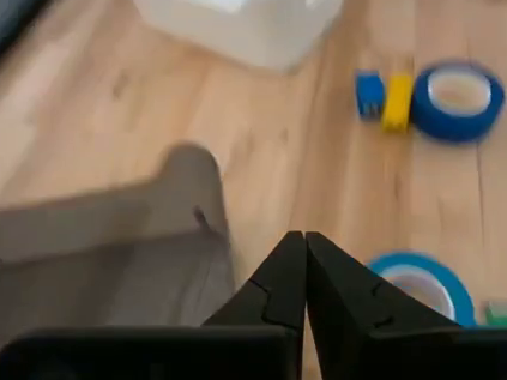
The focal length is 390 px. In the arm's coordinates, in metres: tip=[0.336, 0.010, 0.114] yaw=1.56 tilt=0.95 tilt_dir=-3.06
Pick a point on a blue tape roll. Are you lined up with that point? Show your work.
Blue tape roll: pixel (452, 126)
Spot straight below the gripper: (317, 343)
Gap right in the image ≈ 0.102 m
Gap up in the image ≈ 0.133 m
Image right, in the arm's axes = (cos(yaw), sin(yaw)) = (cos(1.56), sin(1.56)) = (0.011, 1.000)
Image up, in the arm's axes = (-sin(yaw), cos(yaw)) = (-1.000, 0.011)
Move = gap right * image right + gap up * image up = 0.102 * (0.011, 1.000) + 0.133 * (-1.000, 0.011) = (-0.132, 0.103) m
Goal = tip + move = (0.336, 0.010) + (-0.132, 0.103) = (0.204, 0.113) m
Length of the move = sqrt((-0.132)^2 + 0.103^2) = 0.167 m
Lined up (within 0.02 m)? 0.167 >= 0.02, so no
